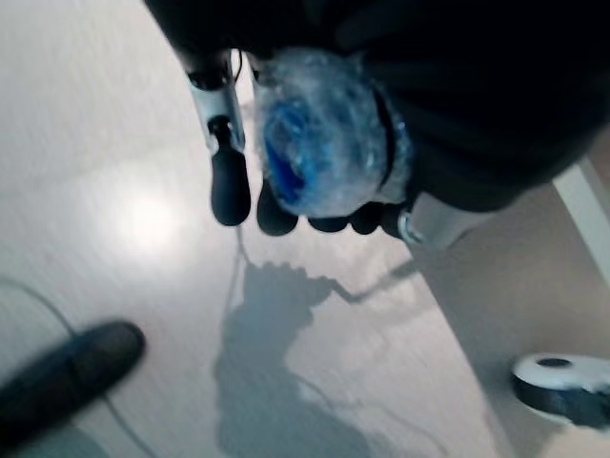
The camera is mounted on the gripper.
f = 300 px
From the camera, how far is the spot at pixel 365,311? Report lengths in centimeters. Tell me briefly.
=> Maybe 42.5 centimetres.
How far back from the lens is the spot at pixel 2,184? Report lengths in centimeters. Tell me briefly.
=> Estimated at 32.9 centimetres.
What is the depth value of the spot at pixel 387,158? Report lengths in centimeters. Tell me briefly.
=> Depth: 7.9 centimetres.
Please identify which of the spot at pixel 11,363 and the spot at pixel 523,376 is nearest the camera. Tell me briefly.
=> That's the spot at pixel 11,363.
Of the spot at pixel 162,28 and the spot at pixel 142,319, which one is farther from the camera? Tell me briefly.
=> The spot at pixel 142,319 is further away.
